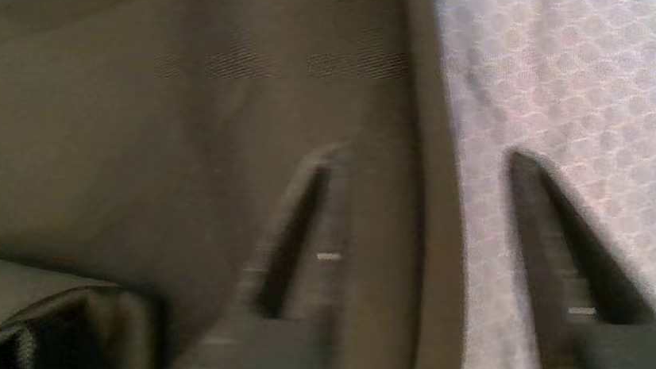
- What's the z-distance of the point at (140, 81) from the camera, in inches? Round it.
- About 7 inches
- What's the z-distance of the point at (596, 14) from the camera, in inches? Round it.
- About 6 inches
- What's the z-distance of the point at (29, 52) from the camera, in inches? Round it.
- About 7 inches
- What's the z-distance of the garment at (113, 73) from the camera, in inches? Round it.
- About 7 inches
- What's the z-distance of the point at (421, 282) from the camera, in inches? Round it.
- About 6 inches
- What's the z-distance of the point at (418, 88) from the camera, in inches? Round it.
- About 6 inches
